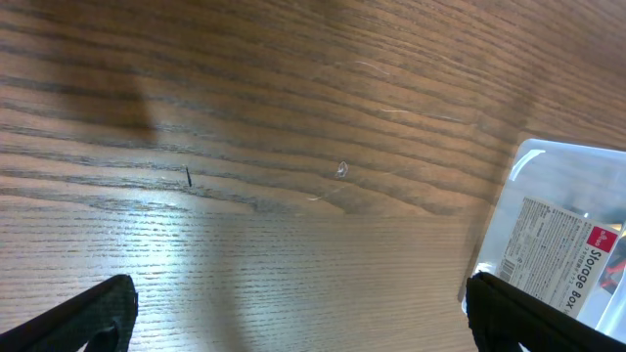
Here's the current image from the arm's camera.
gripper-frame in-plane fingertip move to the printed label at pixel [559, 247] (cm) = right: 16.4, down: 6.2
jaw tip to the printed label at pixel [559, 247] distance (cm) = 20.0
